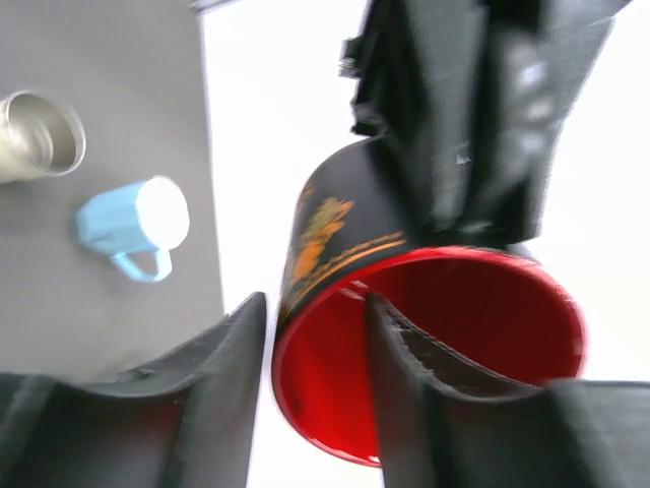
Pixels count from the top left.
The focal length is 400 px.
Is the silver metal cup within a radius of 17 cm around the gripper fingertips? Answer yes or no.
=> No
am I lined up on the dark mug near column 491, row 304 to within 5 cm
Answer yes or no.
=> No
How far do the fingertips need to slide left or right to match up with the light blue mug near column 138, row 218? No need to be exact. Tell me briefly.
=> About 20 cm left, I think.
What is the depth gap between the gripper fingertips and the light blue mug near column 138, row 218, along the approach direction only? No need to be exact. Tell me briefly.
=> Around 22 cm to go.
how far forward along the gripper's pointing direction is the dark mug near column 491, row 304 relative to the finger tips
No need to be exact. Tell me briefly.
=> Approximately 1 cm.
